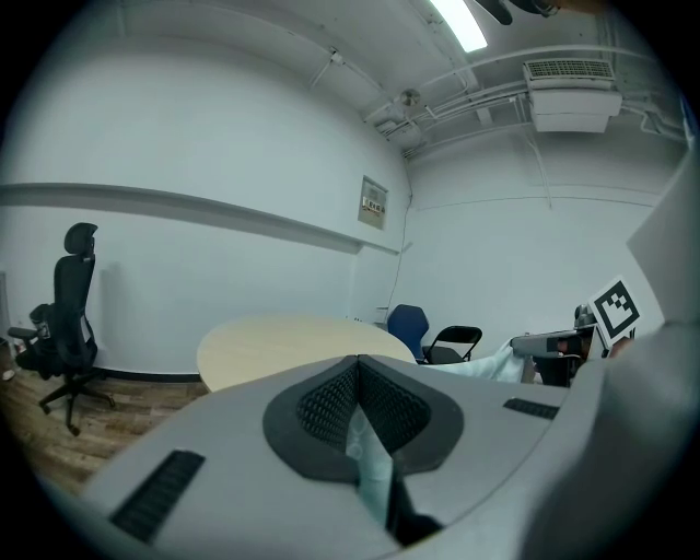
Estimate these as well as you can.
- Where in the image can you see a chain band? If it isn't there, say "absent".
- absent
- I want to know how far the blue chair seen at 407,324 is from the point at 370,326. Roughly is fine. Don't use digits. If it isn't there, say "absent".
- Seventy-one centimetres
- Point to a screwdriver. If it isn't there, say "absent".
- absent
